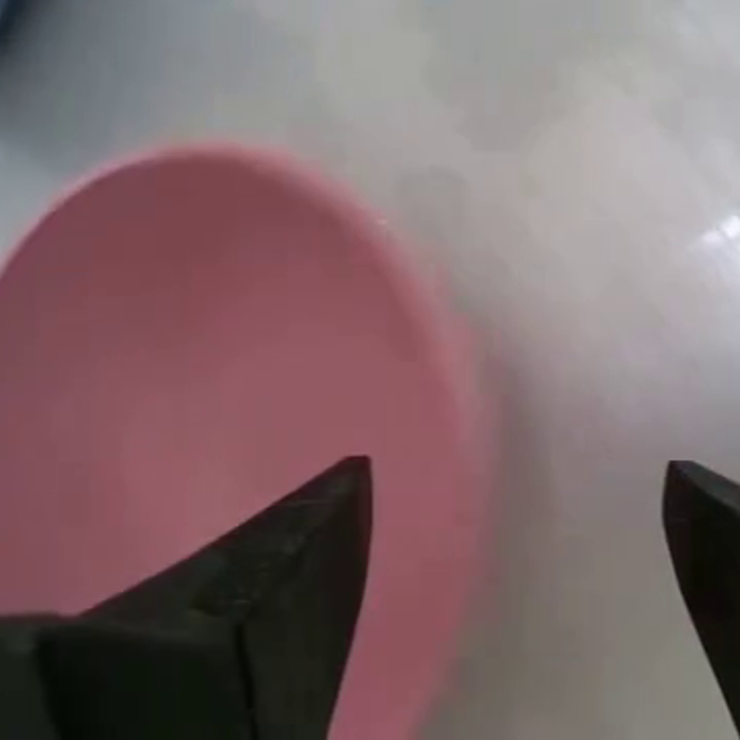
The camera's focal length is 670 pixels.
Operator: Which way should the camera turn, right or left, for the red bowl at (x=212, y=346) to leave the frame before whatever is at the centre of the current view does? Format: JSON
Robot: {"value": "right"}
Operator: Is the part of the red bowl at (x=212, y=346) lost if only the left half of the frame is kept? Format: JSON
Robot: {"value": "no"}
